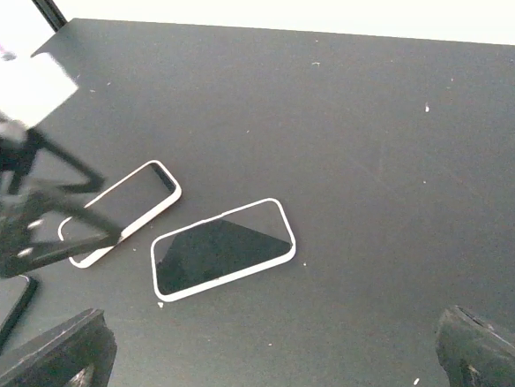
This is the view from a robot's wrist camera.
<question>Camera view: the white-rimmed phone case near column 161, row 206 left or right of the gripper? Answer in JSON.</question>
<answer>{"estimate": "left"}</answer>
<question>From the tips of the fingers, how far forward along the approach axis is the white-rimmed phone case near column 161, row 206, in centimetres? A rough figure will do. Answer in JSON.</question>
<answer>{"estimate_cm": 30}</answer>
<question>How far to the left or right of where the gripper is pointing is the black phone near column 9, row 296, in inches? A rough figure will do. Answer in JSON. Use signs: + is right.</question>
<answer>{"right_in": -12}</answer>
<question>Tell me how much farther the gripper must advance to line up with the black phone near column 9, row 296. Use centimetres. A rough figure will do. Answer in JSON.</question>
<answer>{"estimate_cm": 23}</answer>
